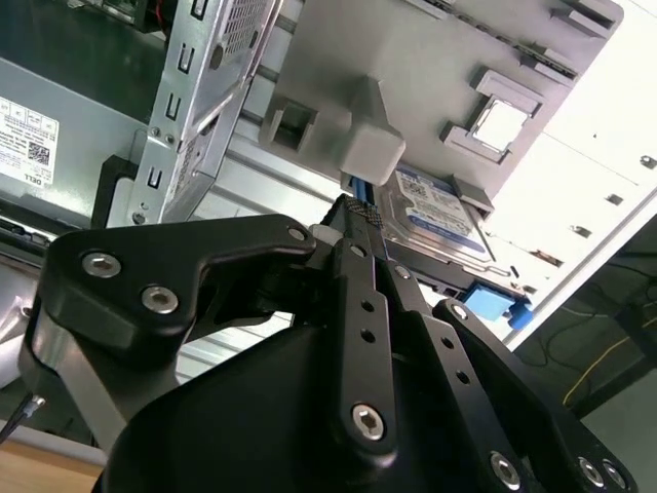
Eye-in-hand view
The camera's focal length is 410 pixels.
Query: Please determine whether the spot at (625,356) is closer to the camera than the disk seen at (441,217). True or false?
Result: false
